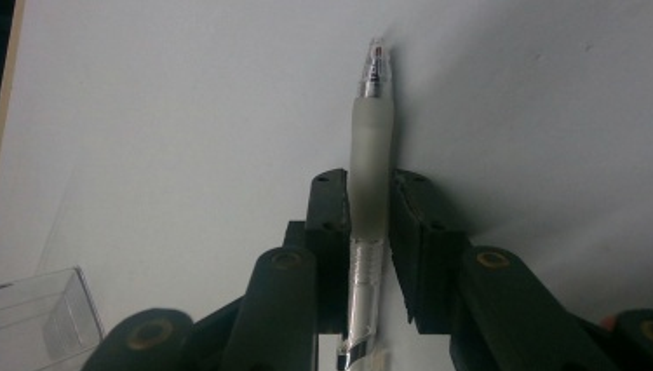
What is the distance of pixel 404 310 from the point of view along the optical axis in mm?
96

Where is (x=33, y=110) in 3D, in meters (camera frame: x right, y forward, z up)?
(-0.227, 0.297, 0.058)

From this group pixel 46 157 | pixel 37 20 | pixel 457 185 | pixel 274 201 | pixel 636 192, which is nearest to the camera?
pixel 636 192

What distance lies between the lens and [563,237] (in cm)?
8.2

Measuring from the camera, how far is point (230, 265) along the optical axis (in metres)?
0.159

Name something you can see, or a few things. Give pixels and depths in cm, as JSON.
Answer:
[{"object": "pen", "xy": [370, 159], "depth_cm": 8.5}]

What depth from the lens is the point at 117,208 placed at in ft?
0.725

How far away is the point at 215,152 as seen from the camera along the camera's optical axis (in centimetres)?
15.7

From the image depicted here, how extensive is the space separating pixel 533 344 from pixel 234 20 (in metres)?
0.138

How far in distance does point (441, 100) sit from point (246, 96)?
76 mm

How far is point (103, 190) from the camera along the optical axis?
9.10 inches

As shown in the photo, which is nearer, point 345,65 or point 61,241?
point 345,65

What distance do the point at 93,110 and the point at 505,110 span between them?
9.14 inches

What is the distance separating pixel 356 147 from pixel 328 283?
0.031 metres

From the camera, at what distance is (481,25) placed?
8.8 centimetres

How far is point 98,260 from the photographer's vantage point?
247 millimetres

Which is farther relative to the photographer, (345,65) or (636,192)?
(345,65)

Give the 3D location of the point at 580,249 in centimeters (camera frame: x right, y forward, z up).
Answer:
(5.5, 8.0, -1.4)
